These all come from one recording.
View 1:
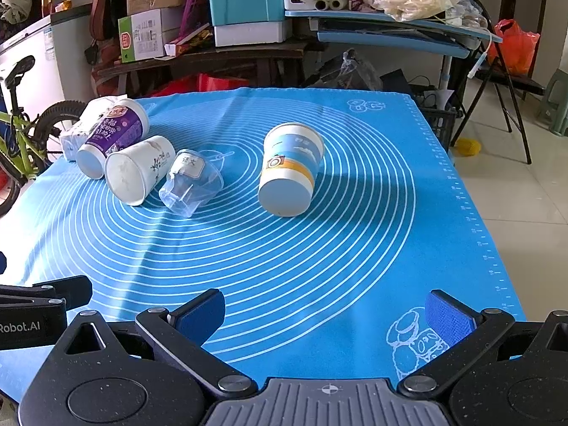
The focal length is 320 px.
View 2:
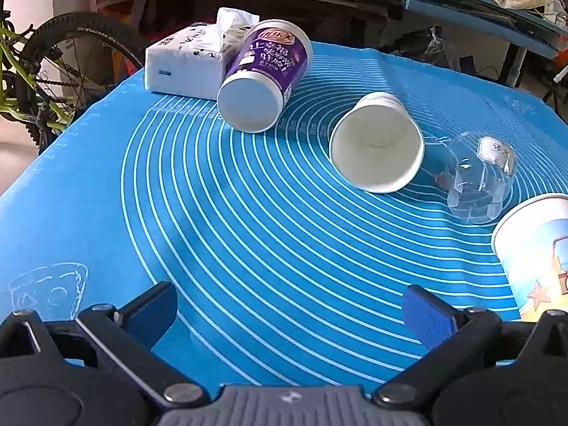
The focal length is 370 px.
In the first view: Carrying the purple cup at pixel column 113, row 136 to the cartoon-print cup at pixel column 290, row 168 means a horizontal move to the right in the frame.
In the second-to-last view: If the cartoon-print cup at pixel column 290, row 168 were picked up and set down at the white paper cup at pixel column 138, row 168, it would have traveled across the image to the left.
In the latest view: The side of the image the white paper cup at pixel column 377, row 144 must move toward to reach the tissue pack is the left.
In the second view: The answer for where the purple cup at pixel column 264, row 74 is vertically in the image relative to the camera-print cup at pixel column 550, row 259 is up.
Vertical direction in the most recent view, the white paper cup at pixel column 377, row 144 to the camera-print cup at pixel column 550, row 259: down.
